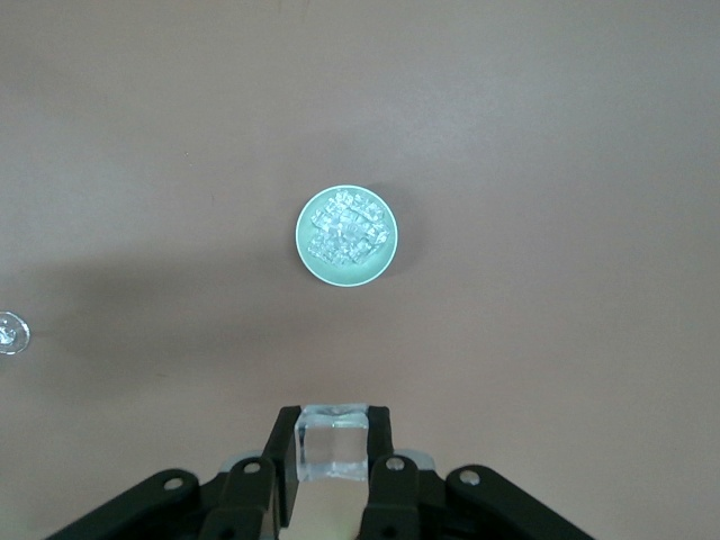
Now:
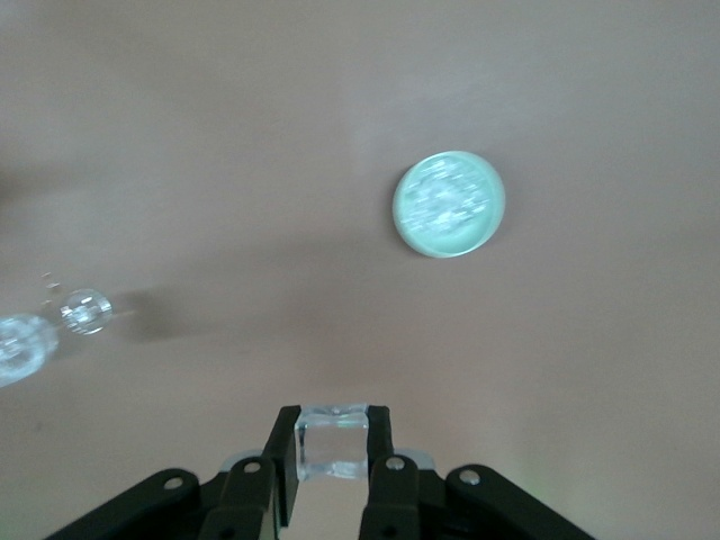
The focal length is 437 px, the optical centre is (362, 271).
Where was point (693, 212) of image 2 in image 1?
[596, 244]
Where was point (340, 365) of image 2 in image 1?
[253, 389]
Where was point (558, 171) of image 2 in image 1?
[461, 203]
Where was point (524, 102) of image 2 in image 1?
[425, 136]
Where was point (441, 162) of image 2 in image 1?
[341, 194]
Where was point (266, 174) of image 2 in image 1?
[176, 203]
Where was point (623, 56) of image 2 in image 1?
[520, 93]
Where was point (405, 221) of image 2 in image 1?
[308, 250]
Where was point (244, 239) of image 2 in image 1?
[157, 265]
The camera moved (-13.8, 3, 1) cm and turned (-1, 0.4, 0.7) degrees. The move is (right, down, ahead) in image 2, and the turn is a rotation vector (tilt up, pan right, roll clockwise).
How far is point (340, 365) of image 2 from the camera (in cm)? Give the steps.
Same point in image 1: (253, 389)
Lens distortion: small
With the camera's turn undone = (253, 389) rotated by (1, -0.4, -0.7) degrees = (252, 382)
Disparity in x = 252 − 340 = -88 px
Pixels from centre = 252 − 362 = -110 px
Depth = (focal length × move right − pixels from centre × move ahead) / disparity = (437 × (-13.8) − (-110) × 1) / (-88) = (-6030.6 − (-110)) / (-88) = -5920.6 / (-88) = 67.3 cm
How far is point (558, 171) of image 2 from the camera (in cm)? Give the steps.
Same point in image 1: (461, 203)
Lens distortion: small
With the camera's turn undone = (461, 203) rotated by (1, -0.4, -0.7) degrees = (457, 194)
Disparity in x = 457 − 558 = -101 px
Pixels from centre = 457 − 362 = 95 px
Depth = (focal length × move right − pixels from centre × move ahead) / disparity = (437 × (-13.8) − 95 × 1) / (-101) = (-6030.6 − 95) / (-101) = -6125.6 / (-101) = 60.6 cm
